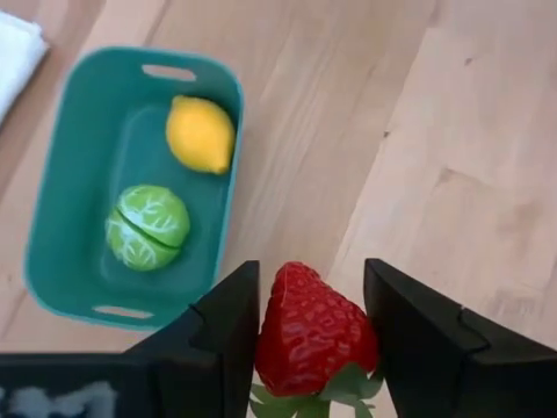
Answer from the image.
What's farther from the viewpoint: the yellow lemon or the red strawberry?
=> yellow lemon
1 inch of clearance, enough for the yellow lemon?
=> nope
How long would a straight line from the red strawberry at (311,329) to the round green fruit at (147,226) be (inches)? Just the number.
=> 6.2
